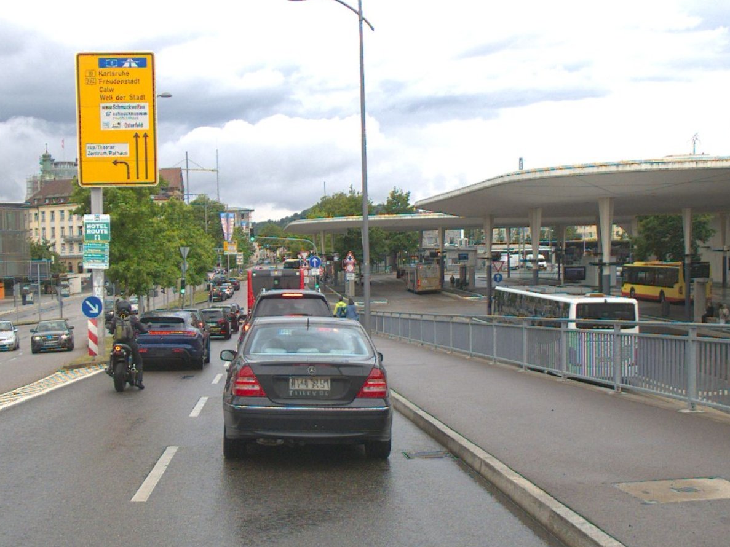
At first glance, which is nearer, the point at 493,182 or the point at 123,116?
the point at 123,116

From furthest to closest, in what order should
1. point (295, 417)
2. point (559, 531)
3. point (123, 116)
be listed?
point (123, 116) > point (295, 417) > point (559, 531)

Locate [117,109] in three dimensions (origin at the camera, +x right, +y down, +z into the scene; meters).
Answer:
(-7.20, -4.55, 28.58)

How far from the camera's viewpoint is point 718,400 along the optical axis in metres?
11.5

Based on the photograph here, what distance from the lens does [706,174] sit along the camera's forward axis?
37.9 m

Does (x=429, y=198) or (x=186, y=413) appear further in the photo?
(x=429, y=198)

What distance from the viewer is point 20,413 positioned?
13.8 m

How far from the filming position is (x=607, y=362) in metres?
15.1

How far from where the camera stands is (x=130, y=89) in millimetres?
28621

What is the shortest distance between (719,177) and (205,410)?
29.0 meters

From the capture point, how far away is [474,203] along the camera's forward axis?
55.6 metres

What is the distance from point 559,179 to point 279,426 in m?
32.5

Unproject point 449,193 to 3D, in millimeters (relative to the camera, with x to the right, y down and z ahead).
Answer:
(4576, -4138, 54794)

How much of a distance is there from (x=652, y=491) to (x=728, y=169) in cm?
3239

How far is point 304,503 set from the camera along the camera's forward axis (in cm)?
772

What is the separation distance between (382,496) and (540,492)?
138 cm

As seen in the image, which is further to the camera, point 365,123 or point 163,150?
point 163,150

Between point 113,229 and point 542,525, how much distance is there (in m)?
33.5

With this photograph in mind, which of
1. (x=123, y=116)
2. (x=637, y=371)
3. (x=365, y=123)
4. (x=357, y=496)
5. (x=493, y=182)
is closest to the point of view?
(x=357, y=496)

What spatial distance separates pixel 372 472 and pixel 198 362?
15149 mm

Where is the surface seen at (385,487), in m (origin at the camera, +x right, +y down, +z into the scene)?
(0.18, 1.78, 8.64)

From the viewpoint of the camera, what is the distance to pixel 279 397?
30.0 ft

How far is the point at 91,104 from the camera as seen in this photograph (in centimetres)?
2849
